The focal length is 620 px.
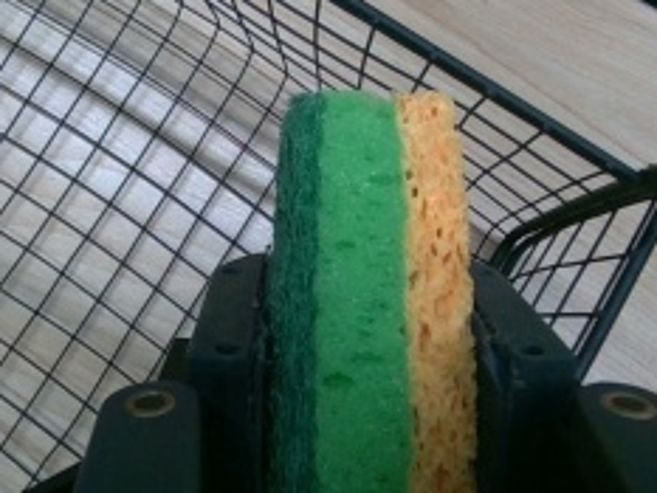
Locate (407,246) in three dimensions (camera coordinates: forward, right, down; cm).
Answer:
(7.8, 1.0, 0.0)

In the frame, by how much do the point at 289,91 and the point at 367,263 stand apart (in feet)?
0.416

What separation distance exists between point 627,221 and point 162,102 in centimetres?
14.8

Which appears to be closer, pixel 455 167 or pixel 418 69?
pixel 455 167

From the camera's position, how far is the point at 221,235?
18.3 cm

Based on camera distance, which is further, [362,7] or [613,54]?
[613,54]

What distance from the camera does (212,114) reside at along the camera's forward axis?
0.189 metres

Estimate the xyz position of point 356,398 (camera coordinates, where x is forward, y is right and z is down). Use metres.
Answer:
(0.072, 0.003, 0.018)

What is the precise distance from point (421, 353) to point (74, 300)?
13.4 cm

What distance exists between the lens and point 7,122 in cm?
18.5

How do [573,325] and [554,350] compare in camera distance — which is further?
[573,325]

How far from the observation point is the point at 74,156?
0.185 m

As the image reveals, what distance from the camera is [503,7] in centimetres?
20.2

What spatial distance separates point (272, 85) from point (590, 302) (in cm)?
11.7

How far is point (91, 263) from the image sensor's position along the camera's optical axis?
180mm

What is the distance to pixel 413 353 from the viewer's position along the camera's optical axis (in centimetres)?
7.5

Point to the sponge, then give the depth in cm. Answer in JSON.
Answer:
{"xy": [370, 336], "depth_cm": 7.4}

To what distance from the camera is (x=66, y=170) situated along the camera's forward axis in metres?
0.184
